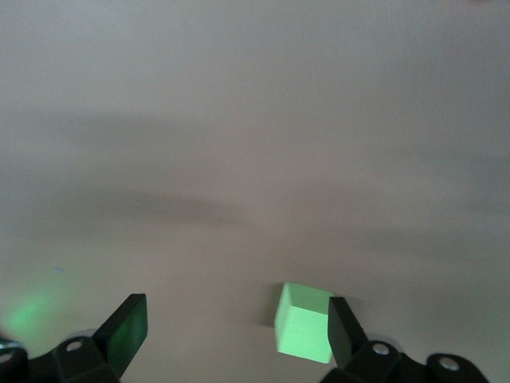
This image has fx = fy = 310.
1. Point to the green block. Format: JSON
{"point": [303, 321]}
